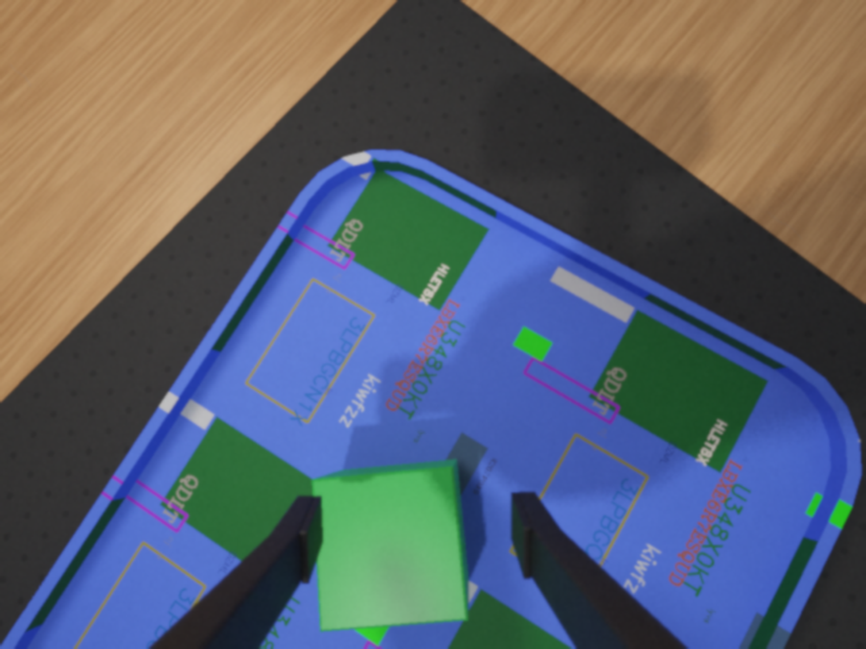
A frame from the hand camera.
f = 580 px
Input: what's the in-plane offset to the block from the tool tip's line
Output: Left 0.3 in and down 0.9 in.
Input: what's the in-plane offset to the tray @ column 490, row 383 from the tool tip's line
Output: Right 1.1 in and up 0.6 in.
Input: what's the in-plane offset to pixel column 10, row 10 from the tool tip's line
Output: Left 7.7 in and up 7.1 in.
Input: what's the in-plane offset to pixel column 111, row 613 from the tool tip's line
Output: Left 4.6 in and down 2.8 in.
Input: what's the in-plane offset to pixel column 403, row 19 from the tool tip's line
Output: Left 0.2 in and up 6.7 in.
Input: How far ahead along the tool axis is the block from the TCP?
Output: 1.0 in.
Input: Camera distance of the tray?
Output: 8.9 in.
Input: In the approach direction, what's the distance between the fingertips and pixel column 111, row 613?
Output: 2.7 in.
